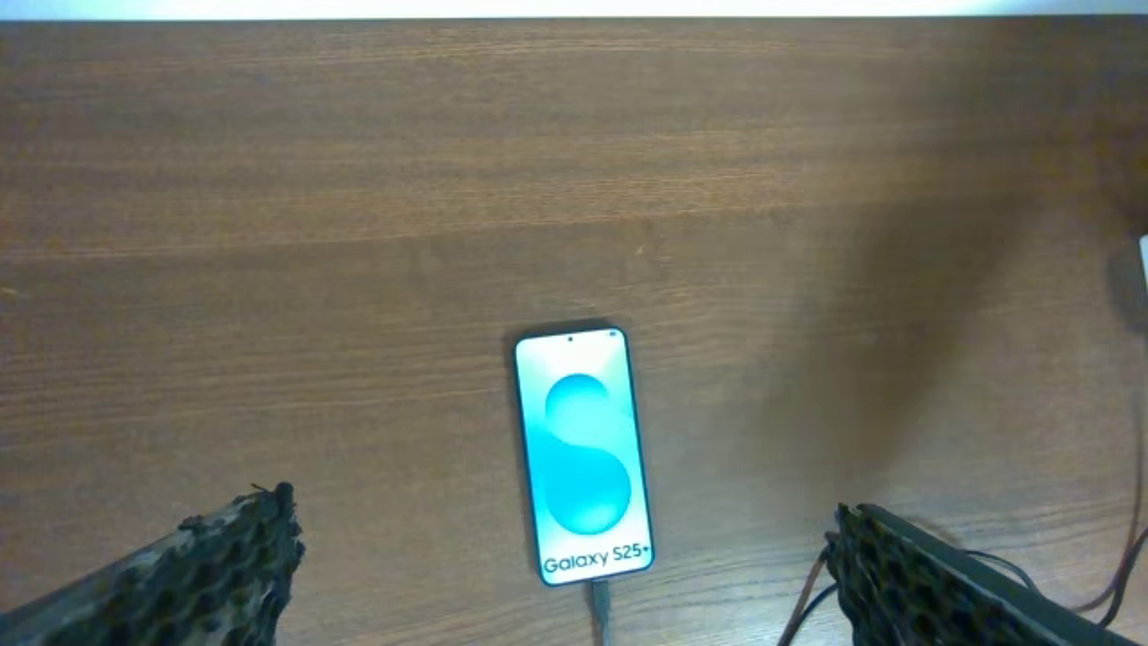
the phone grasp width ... 7.4 centimeters
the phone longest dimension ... 15.7 centimeters
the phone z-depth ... 37.8 centimeters
